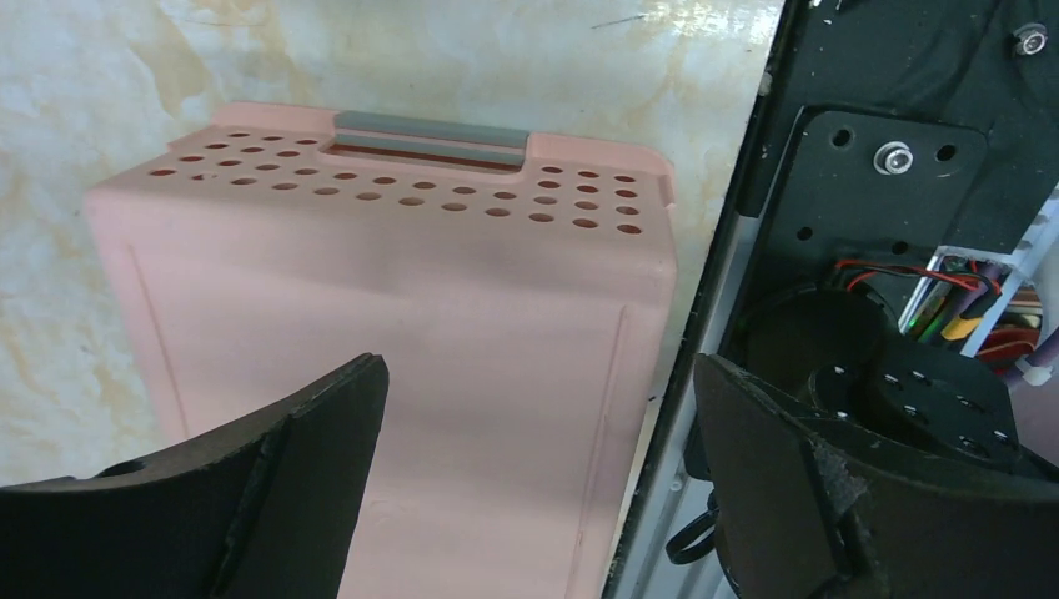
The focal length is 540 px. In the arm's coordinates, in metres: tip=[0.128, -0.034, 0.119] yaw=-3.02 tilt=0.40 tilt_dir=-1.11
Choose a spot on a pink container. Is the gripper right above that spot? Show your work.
Pink container: at (302, 250)
Spot straight below the gripper: (547, 331)
Error right in the picture ≈ -0.078 m
Error up in the picture ≈ 0.021 m
Picture right, in the arm's axes = (cos(yaw), sin(yaw)) = (cos(-3.02), sin(-3.02)) = (-0.993, -0.121)
Picture up, in the arm's axes = (-sin(yaw), cos(yaw)) = (0.121, -0.993)
Move = error right * picture right + error up * picture up = -0.078 * (-0.993, -0.121) + 0.021 * (0.121, -0.993) = (0.080, -0.011) m
Target = tip + move = (0.128, -0.034) + (0.080, -0.011) = (0.208, -0.045) m
Distance to move = sqrt(0.080^2 + (-0.011)^2) = 0.081 m
Lined up (within 0.02 m)? 0.081 >= 0.02, so no
